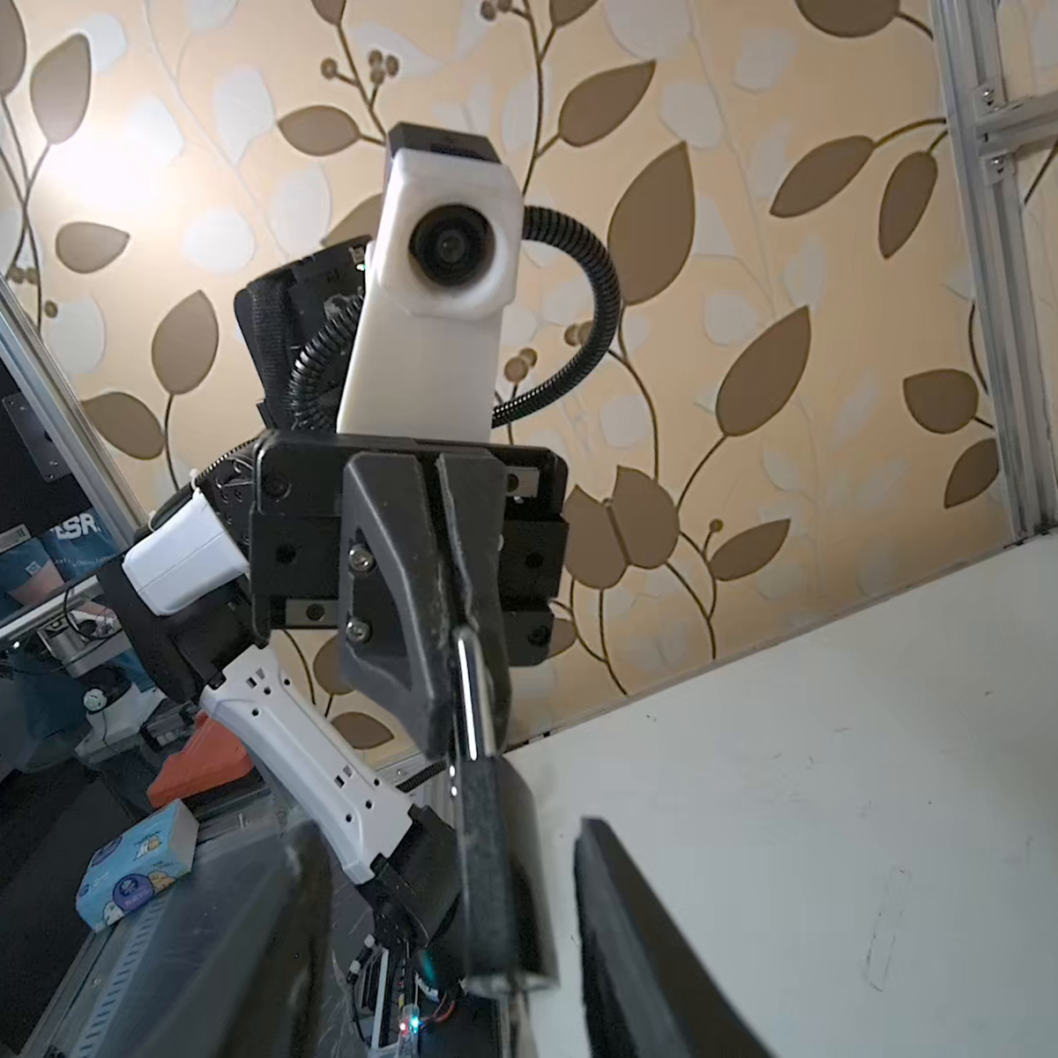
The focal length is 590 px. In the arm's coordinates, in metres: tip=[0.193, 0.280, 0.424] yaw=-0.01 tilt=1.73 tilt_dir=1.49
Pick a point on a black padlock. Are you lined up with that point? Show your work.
Black padlock: at (491, 869)
Where the gripper would land if lowered straight down: (446, 853)
Gap right in the image: about 0.007 m
Gap up in the image: about -0.006 m
Image right, in the arm's axes = (cos(yaw), sin(yaw)) = (cos(-0.01), sin(-0.01)) = (1.000, -0.010)
Image up, in the arm's axes = (-sin(yaw), cos(yaw)) = (0.010, 1.000)
Move = gap right * image right + gap up * image up = 0.007 * (1.000, -0.010) + (-0.006) * (0.010, 1.000) = (0.007, -0.006) m
Target = tip + move = (0.193, 0.280) + (0.007, -0.006) = (0.200, 0.274) m
Length of the move = sqrt(0.007^2 + (-0.006)^2) = 0.009 m
Lined up (within 0.02 m)? 0.009 < 0.02, so yes
